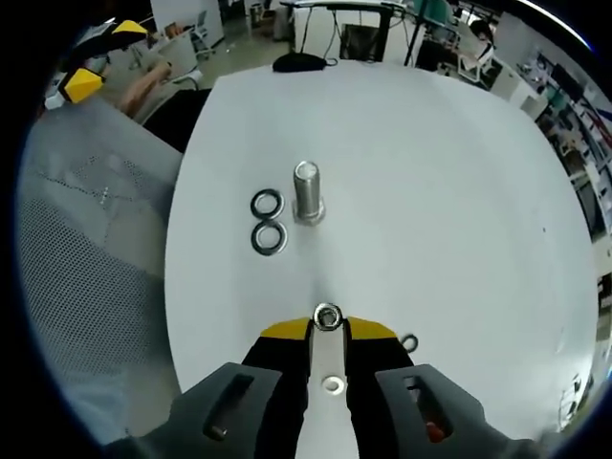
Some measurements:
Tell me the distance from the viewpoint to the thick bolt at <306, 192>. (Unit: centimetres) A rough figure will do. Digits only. 15
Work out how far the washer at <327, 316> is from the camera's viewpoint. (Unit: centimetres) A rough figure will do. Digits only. 12
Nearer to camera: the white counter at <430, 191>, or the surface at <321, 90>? white counter at <430, 191>
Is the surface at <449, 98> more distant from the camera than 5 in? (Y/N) Y
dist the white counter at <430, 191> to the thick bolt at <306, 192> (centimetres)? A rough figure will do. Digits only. 16
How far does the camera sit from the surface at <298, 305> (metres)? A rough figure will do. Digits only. 0.17
